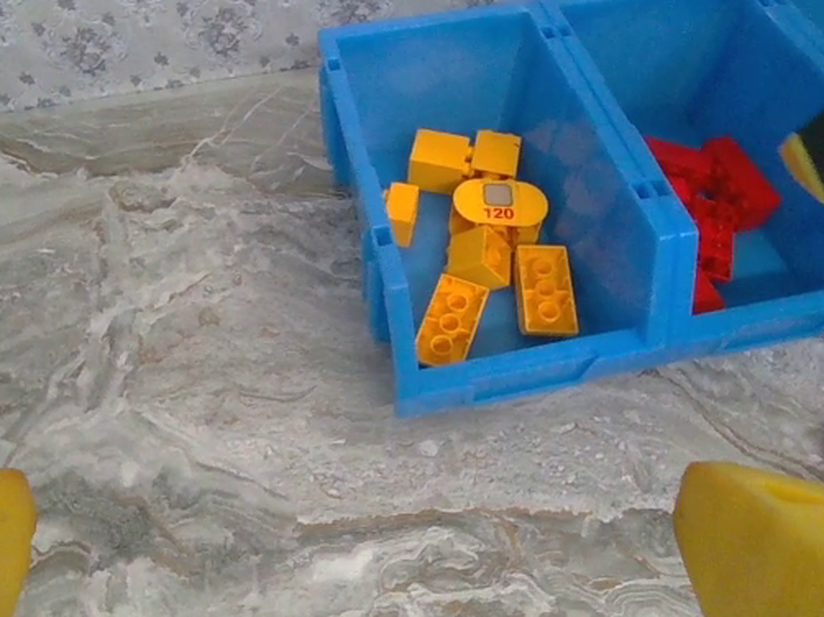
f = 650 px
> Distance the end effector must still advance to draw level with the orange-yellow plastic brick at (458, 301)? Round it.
29 cm forward.
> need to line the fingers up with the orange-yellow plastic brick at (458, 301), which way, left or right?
My answer: right.
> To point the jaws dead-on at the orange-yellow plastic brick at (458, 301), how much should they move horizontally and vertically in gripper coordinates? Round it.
Move 7 cm right and 13 cm down.
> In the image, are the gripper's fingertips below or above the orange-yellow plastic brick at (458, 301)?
In the image, the gripper's fingertips are below the orange-yellow plastic brick at (458, 301).
